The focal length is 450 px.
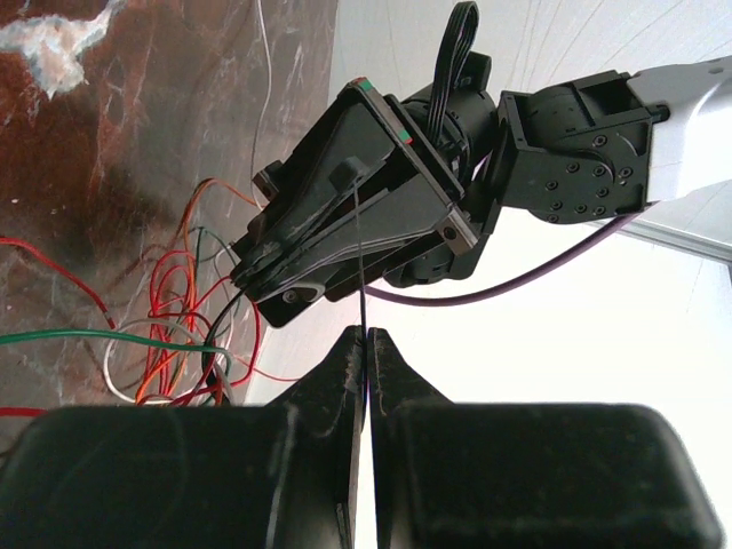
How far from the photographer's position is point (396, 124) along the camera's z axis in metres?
0.165

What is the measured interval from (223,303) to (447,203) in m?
0.295

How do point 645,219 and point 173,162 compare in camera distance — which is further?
point 645,219

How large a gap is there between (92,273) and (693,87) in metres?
0.286

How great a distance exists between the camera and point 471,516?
31mm

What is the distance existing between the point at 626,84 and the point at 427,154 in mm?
145

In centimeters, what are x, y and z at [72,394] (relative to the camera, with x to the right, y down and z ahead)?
(-12.4, 4.9, 18.6)

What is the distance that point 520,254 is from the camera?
0.750 metres

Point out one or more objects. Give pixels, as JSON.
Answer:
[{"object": "wires", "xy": [183, 342]}, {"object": "zip tie", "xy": [363, 285]}]

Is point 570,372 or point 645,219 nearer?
point 570,372

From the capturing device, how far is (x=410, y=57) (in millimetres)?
663

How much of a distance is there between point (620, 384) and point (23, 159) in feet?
2.497

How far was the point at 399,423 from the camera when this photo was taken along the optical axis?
36 mm

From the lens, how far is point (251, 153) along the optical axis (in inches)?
13.83

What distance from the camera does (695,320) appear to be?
73.5cm

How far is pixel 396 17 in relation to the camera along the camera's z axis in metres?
0.619

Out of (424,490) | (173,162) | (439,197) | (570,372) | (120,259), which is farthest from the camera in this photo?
(570,372)

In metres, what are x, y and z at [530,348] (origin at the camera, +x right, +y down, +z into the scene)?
(0.248, 0.108, 0.689)
